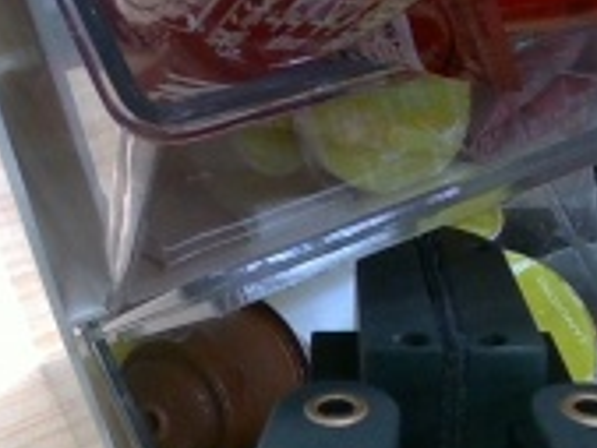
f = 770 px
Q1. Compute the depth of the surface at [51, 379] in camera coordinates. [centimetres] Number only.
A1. 29.0

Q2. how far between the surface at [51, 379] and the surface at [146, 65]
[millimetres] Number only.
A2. 240

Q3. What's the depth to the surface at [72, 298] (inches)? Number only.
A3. 5.5

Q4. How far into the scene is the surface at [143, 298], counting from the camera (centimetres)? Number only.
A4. 14.1

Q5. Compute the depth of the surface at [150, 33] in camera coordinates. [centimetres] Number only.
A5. 7.1

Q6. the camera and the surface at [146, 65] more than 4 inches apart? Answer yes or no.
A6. no

